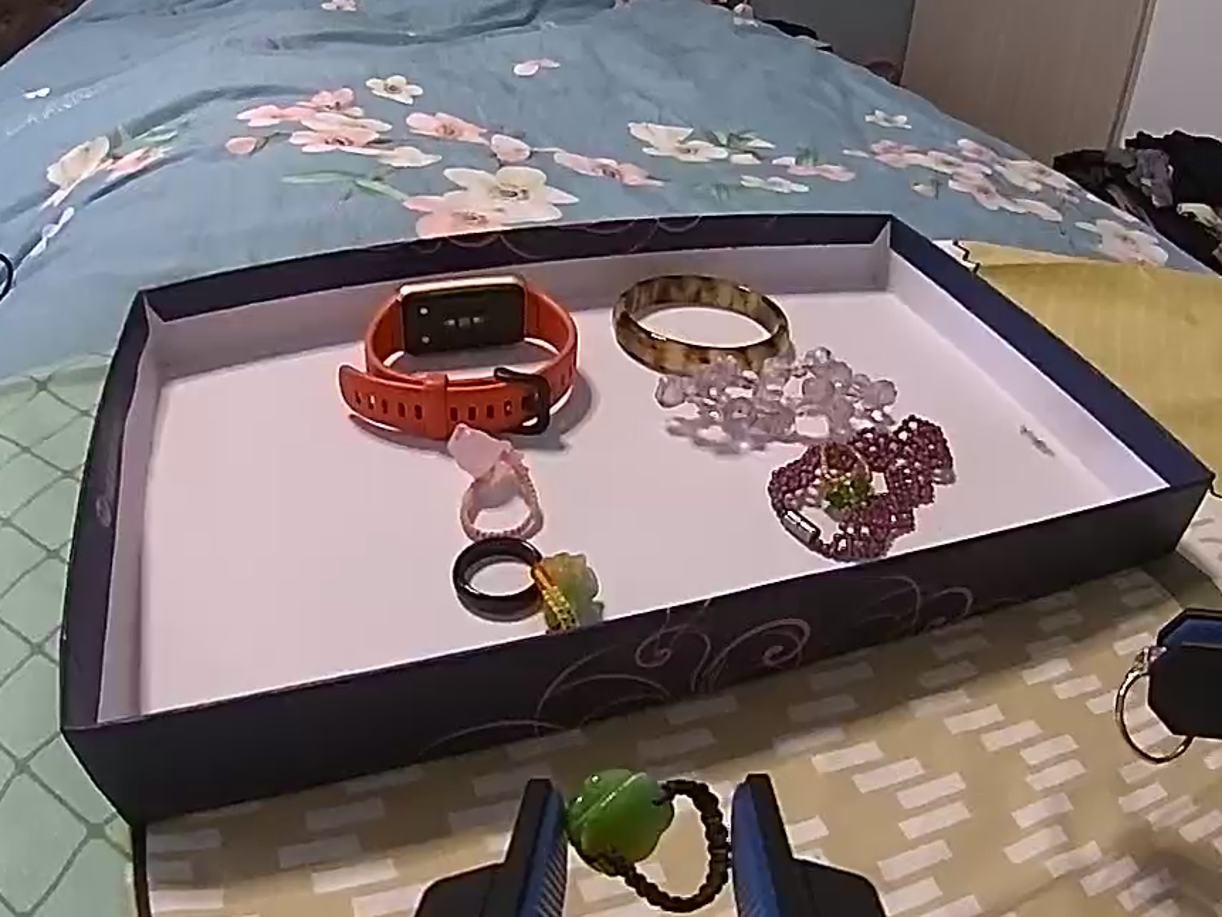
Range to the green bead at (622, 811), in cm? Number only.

12.0

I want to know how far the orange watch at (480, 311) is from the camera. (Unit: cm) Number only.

27.2

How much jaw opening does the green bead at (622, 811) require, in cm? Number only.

1.4

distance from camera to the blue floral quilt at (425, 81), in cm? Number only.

82.0

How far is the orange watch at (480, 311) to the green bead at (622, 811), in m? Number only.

0.200

